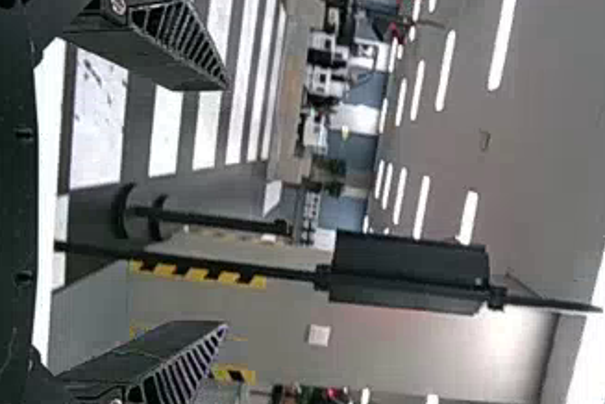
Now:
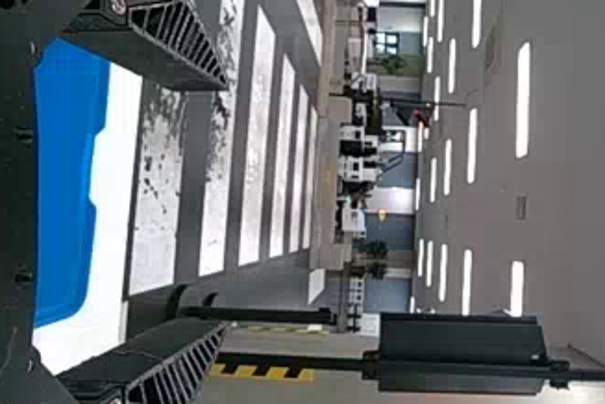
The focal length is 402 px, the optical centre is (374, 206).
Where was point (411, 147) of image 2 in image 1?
[382, 65]
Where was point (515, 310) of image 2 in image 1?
[464, 238]
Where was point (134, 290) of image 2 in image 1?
[74, 183]
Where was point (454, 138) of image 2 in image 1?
[428, 61]
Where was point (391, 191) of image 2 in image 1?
[357, 109]
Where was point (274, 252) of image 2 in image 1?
[231, 160]
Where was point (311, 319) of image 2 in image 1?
[266, 230]
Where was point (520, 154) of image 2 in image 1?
[492, 87]
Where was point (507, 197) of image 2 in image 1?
[473, 128]
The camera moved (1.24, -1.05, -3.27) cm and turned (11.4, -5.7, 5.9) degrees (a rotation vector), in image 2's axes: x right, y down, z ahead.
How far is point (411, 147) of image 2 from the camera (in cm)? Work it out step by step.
In image 1: (382, 65)
Lens distortion: small
Without the rotation = (382, 65) rotated by (-11.4, 5.7, -5.9) degrees = (411, 147)
Disparity in x = 411 − 411 = 0 px, too small to triangulate
Depth by eye ≈ 1248.3 cm
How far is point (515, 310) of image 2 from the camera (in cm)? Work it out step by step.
In image 1: (464, 238)
Lens distortion: small
Without the rotation = (464, 238) rotated by (-11.4, 5.7, -5.9) degrees = (518, 311)
Disparity in x = 518 − 515 = 3 px, too small to triangulate
Depth by eye ≈ 445.2 cm
